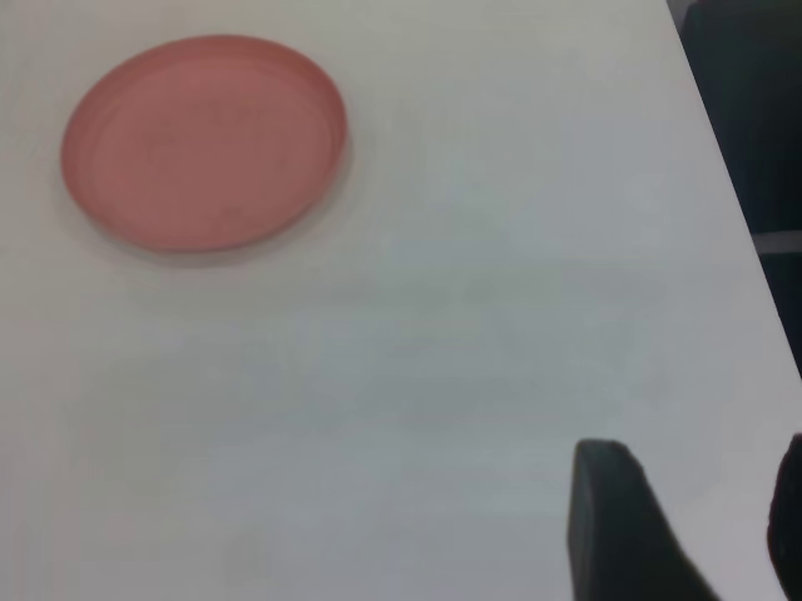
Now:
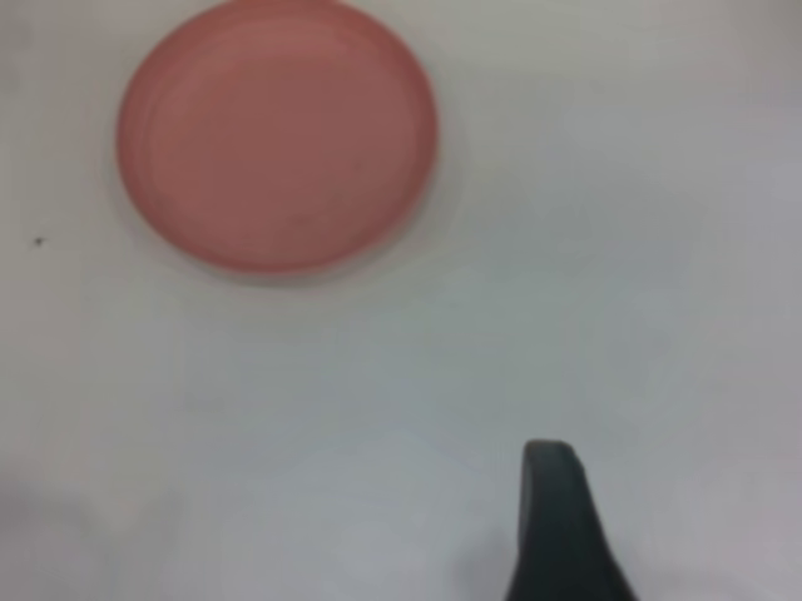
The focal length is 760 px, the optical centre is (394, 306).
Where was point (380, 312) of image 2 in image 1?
[306, 276]
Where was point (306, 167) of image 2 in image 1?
[227, 170]
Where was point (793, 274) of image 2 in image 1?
[657, 201]
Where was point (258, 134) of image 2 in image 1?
[182, 151]
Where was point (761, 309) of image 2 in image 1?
[635, 230]
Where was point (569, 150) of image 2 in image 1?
[454, 134]
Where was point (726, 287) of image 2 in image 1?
[602, 217]
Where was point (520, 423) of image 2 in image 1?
[444, 347]
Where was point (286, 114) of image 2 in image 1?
[205, 133]
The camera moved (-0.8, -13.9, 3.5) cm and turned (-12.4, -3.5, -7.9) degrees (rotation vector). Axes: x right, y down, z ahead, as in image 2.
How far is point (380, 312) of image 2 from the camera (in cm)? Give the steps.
Match in image 1: (306, 276)
Lens distortion: small
Without the rotation = (306, 276) rotated by (12.4, 3.5, 7.9) degrees = (367, 99)
Parallax in y = 99 - 312 = -213 px
Pixels from centre = 99 - 306 = -207 px
Depth = (focal length * move down - pixels from centre * move ahead) / parallax = (760 * (-13.9) - (-207) * 3.5) / (-213) = (-10564 - (-724.5)) / (-213) = -9839.5 / (-213) = 46.2 cm
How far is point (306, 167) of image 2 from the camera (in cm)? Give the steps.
Match in image 1: (227, 170)
Lens distortion: small
Without the rotation = (227, 170) rotated by (12.4, 3.5, 7.9) degrees = (299, -27)
Parallax in y = -27 - 167 = -194 px
Pixels from centre = -27 - 306 = -333 px
Depth = (focal length * move down - pixels from centre * move ahead) / parallax = (760 * (-13.9) - (-333) * 3.5) / (-194) = (-10564 - (-1165.5)) / (-194) = -9398.5 / (-194) = 48.4 cm
